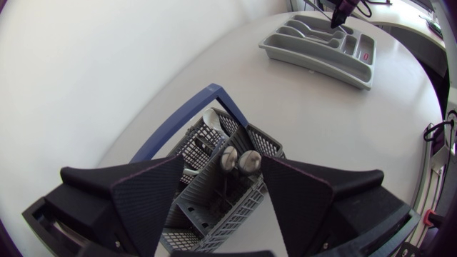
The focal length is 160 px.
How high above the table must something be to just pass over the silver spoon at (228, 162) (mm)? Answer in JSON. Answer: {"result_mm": 120}
